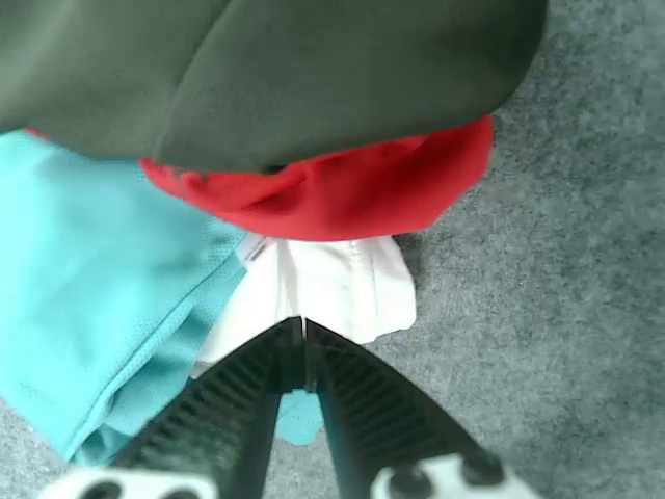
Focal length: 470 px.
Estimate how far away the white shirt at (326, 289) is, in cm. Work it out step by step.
Real size ~ 7.7 cm
Edge pixels: (228, 303), (410, 278)
Size in the image = sqrt((410 - 228)**2 + (303 - 278)**2) = 184 px
Depth = focal length * real size / size in the image = 470 * 7.7 / 184 = 19.7 cm
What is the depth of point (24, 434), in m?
0.27
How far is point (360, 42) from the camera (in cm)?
10.8
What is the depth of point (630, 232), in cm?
21.8
